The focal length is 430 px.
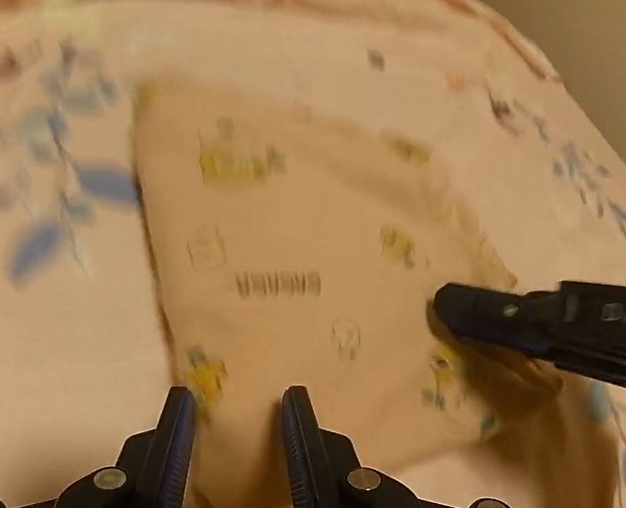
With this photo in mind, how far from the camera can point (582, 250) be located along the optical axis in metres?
0.353

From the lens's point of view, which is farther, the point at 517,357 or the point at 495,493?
the point at 517,357

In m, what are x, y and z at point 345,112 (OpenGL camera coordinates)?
(0.031, 0.122, -0.356)

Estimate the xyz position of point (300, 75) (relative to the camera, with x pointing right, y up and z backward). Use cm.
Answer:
(-0.7, 16.9, -38.1)

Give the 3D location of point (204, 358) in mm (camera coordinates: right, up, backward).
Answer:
(-41, -39, -155)

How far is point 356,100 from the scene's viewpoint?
1.252 feet

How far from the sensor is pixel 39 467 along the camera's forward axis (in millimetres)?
110

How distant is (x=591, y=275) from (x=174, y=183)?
0.347 metres

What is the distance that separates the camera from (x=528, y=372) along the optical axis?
7.51 inches

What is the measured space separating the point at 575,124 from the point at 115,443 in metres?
0.815

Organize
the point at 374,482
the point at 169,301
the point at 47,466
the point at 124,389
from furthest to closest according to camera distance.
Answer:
the point at 169,301 > the point at 124,389 > the point at 47,466 > the point at 374,482

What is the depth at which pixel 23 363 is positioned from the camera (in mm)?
133

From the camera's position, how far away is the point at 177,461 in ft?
0.279

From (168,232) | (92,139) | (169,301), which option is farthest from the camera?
(92,139)

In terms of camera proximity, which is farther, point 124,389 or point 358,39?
point 358,39

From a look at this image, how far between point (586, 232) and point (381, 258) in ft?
1.014

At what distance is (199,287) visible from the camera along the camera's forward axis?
0.173 m

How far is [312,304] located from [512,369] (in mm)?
105

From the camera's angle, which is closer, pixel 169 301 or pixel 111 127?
pixel 169 301

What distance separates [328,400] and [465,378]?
71 mm

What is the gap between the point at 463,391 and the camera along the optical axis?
181 millimetres

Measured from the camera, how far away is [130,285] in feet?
0.564

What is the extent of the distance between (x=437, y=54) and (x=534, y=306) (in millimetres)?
548
